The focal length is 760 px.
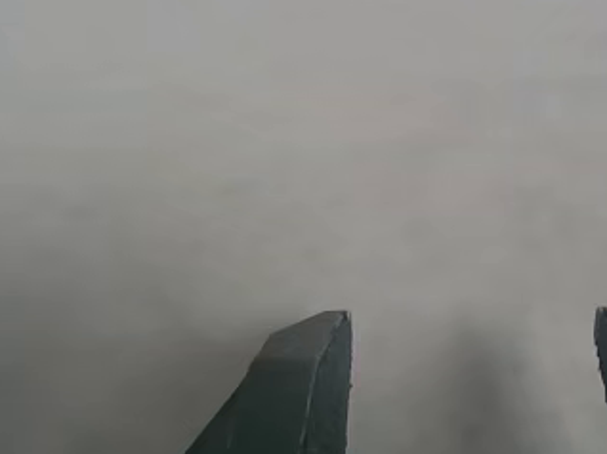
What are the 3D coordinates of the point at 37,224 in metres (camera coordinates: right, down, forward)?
(-0.040, 0.000, 0.118)

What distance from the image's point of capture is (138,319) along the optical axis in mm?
108

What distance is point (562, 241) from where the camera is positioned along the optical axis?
12.8 cm

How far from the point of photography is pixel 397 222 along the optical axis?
126mm

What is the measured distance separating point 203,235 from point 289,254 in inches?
0.54

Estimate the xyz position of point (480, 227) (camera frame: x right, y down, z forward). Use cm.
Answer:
(3.1, 0.0, 12.7)

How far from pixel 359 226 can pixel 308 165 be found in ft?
0.05

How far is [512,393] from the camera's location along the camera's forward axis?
0.11 m

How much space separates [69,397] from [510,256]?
0.237ft

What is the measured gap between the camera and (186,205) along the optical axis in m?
0.12

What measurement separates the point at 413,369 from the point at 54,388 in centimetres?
4.9

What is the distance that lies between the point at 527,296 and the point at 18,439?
0.08 m

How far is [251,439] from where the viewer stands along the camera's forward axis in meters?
0.07

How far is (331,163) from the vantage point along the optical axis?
13.2 cm

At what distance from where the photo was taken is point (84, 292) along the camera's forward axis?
0.364ft

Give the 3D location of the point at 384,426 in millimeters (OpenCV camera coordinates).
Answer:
(11, 27, 100)

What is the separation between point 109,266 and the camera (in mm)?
114
